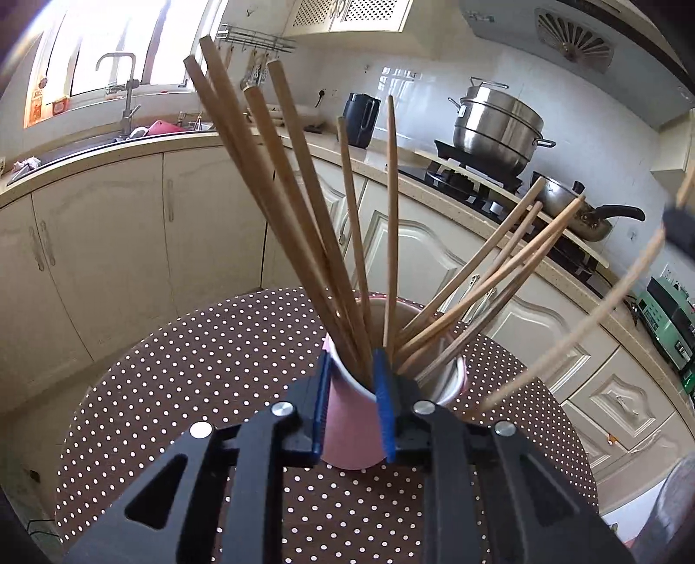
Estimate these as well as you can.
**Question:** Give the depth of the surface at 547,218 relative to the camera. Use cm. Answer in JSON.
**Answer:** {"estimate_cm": 55.4}

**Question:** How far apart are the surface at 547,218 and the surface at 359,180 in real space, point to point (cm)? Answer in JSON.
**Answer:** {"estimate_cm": 54.3}

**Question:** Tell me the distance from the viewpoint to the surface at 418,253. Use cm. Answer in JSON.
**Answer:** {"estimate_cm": 70.6}

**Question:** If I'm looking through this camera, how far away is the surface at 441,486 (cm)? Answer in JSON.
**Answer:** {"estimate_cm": 4.6}

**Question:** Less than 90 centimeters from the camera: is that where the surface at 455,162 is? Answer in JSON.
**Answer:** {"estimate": true}

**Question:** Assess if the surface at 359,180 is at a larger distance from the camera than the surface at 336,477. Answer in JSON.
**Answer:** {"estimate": true}

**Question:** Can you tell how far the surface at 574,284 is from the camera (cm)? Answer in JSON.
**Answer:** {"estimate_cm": 45.2}

